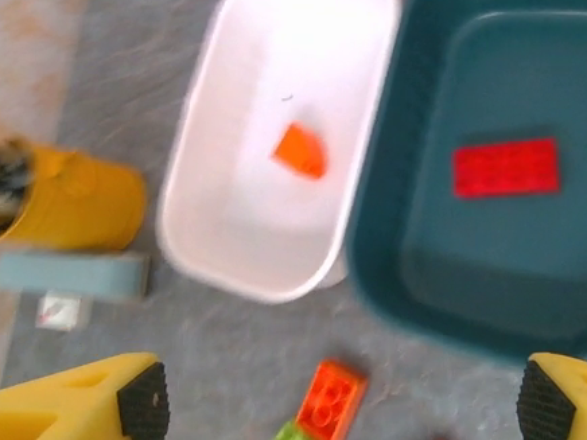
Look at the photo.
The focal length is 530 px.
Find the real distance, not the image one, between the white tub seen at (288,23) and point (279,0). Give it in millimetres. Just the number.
24

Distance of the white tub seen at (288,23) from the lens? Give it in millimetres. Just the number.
439

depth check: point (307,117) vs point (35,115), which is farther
point (35,115)

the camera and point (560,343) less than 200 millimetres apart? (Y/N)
N

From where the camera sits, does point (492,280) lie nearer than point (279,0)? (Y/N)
Y

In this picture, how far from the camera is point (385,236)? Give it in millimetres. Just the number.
356

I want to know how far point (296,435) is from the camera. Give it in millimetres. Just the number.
381

